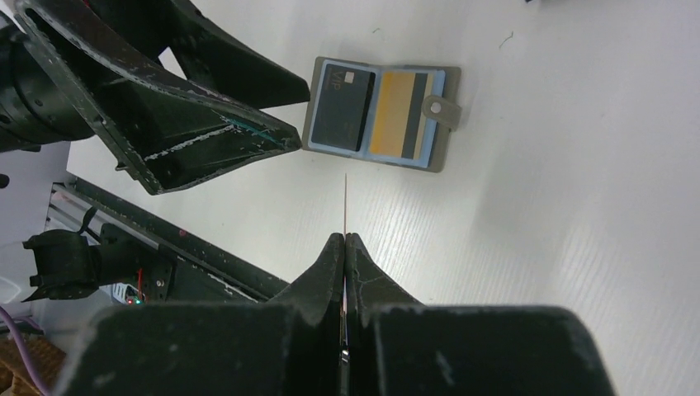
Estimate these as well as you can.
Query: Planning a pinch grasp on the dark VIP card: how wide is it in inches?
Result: Roughly 2.1 inches.
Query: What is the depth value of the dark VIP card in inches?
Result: Roughly 15.0 inches.
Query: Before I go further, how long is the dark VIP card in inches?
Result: Roughly 3.3 inches.
